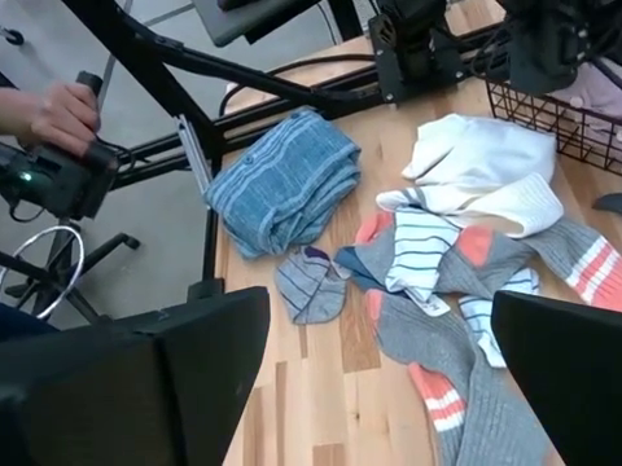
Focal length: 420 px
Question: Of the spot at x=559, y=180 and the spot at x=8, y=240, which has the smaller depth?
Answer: the spot at x=559, y=180

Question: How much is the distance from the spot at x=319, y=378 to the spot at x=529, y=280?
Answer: 265 mm

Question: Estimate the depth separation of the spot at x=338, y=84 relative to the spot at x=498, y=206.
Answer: 244 mm

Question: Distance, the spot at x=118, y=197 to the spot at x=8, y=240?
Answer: 637 mm

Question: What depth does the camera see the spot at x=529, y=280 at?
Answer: 444 mm

